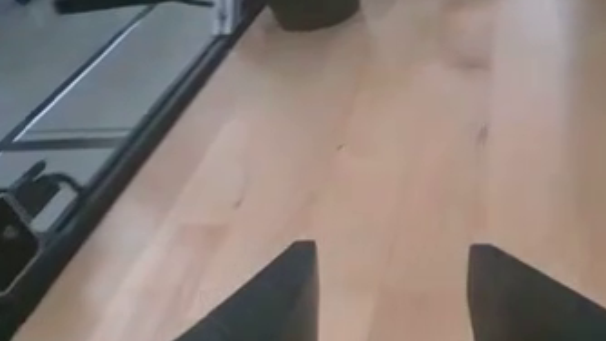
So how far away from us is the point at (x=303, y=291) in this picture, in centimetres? 8.1 cm
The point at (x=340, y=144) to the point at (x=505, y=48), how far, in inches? 6.2 in
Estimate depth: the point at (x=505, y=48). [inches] 17.2 in
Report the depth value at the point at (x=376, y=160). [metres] 0.364 m
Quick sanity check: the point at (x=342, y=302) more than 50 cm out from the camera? no
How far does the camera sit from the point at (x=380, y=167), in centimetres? 35.7 cm
